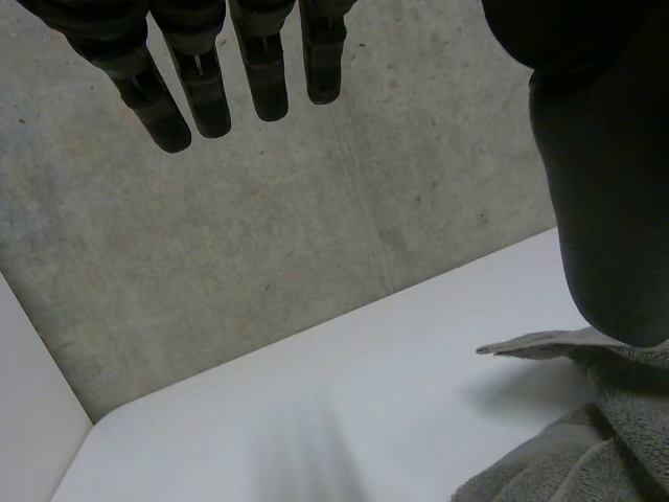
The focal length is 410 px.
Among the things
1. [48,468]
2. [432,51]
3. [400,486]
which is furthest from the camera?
[432,51]

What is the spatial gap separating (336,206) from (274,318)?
0.744 ft

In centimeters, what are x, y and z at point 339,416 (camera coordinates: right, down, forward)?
(0.4, 19.2, 48.4)

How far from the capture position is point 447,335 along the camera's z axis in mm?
582

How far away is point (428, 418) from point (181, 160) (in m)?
0.513

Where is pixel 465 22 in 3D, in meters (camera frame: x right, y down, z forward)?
(0.221, -0.394, 0.691)

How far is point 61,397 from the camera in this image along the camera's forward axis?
63.2 cm

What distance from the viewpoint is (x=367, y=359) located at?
58.6 centimetres

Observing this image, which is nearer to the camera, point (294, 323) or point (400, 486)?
point (400, 486)

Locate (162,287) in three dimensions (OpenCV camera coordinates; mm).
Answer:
(-287, 54, 679)

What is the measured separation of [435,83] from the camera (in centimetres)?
70.3

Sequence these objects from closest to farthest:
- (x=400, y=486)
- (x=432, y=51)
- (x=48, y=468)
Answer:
1. (x=400, y=486)
2. (x=48, y=468)
3. (x=432, y=51)

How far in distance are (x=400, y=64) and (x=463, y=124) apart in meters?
0.155

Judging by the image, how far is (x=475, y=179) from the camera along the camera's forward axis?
758 mm

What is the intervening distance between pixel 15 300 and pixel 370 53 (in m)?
0.676

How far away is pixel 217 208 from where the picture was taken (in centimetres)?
67.1

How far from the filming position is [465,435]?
0.396m

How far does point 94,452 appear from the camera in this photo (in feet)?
1.948

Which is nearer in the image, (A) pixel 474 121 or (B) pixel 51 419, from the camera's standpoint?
(B) pixel 51 419

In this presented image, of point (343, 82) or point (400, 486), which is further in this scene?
point (343, 82)

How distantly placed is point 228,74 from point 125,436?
22.36 inches

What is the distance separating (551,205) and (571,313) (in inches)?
12.85

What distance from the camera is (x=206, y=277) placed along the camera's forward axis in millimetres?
691
